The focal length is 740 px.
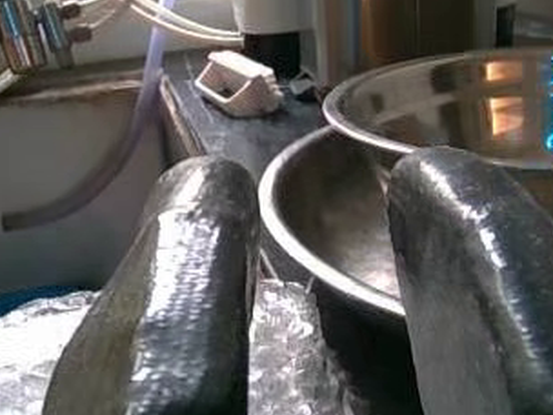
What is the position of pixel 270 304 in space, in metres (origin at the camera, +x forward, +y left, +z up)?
(0.189, 0.002, -0.025)

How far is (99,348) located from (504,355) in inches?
1.38

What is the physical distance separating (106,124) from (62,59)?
0.531ft

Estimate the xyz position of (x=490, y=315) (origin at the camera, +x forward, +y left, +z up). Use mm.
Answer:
(68, -19, -10)

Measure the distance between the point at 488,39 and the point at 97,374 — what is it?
39.2cm

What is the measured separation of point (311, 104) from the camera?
16.84 inches

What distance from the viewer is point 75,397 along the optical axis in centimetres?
6.1

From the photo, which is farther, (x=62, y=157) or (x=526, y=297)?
(x=62, y=157)

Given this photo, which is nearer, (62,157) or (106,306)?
(106,306)

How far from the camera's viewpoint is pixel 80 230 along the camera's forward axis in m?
0.597

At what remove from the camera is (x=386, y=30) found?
400 mm

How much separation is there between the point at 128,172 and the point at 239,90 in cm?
18.2

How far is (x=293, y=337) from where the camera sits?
18.0 cm

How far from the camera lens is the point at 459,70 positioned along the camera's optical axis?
269mm

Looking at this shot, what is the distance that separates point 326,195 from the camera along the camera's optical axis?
0.807ft

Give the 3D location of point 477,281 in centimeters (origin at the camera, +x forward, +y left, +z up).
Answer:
(7.1, -1.9, -0.7)

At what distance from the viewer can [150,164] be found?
1.921ft

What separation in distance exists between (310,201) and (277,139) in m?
0.141

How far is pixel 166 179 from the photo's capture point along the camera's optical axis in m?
0.097
